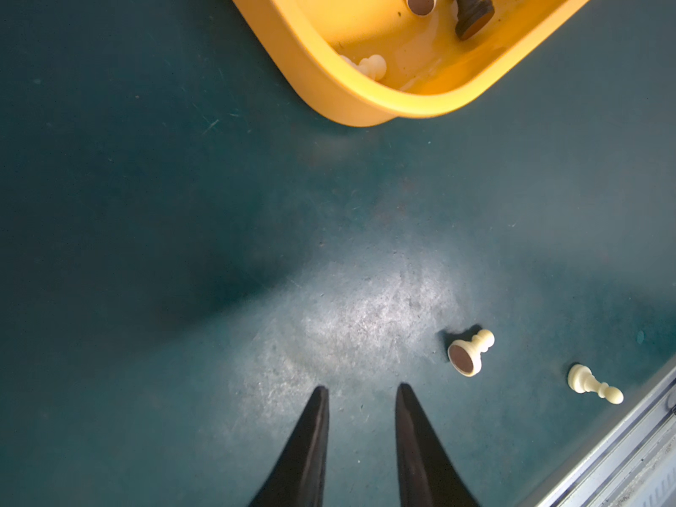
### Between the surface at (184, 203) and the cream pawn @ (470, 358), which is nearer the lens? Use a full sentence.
From the camera's viewpoint, the closer of the cream pawn @ (470, 358) and the surface at (184, 203) is the surface at (184, 203).

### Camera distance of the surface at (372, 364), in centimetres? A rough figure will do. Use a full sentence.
The depth of the surface at (372, 364) is 17cm.

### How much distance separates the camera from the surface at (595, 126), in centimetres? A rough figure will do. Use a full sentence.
Measured from the camera, the surface at (595, 126) is 20cm away.

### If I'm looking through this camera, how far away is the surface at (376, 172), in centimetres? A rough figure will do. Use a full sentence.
The z-distance from the camera to the surface at (376, 172) is 15cm.

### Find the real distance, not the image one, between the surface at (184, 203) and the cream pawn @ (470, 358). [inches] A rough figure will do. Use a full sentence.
distance from the surface at (184, 203) to the cream pawn @ (470, 358) is roughly 7in

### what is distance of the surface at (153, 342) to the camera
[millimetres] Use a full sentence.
From the lens, the surface at (153, 342) is about 136mm away.

